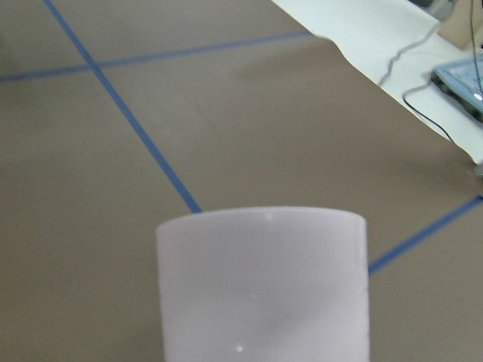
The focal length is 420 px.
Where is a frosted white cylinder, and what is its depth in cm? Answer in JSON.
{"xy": [263, 285], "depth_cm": 11.0}
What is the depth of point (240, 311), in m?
0.110
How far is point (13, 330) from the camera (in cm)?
30.1
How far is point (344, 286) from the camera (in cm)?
11.7
